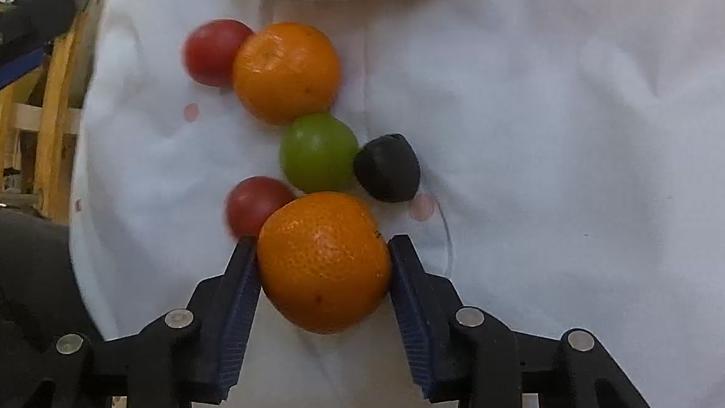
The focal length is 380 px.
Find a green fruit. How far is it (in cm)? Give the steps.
Pixel: (318, 153)
Edge pixels: (279, 153), (357, 153)
Apparent span = 357 − 279 = 78 px
Physical span ≈ 3.0 cm
Depth = focal length × physical span / apparent span = 380 × 3.0 / 78 = 14.6 cm
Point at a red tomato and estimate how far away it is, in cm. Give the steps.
Pixel: (256, 206)
Edge pixels: (228, 230), (277, 179)
Apparent span = √((277 − 228)² + (230 − 179)²) = 71 px
Physical span ≈ 2.9 cm
Depth = focal length × physical span / apparent span = 380 × 2.9 / 71 = 15.5 cm
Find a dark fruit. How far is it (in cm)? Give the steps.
Pixel: (388, 168)
Edge pixels: (375, 139), (400, 203)
Apparent span = √((400 − 375)² + (203 − 139)²) = 69 px
Physical span ≈ 2.4 cm
Depth = focal length × physical span / apparent span = 380 × 2.4 / 69 = 13.2 cm
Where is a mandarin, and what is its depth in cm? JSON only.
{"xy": [325, 265], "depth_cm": 10.1}
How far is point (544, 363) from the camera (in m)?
0.063
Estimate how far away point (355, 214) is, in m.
0.112
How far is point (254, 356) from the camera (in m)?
0.145
